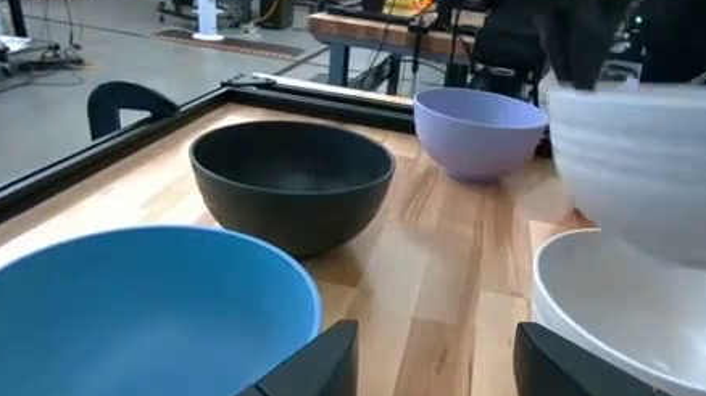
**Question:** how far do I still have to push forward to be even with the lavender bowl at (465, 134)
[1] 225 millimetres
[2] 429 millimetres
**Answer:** 2

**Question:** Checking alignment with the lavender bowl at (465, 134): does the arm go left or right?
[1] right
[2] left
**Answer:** 1

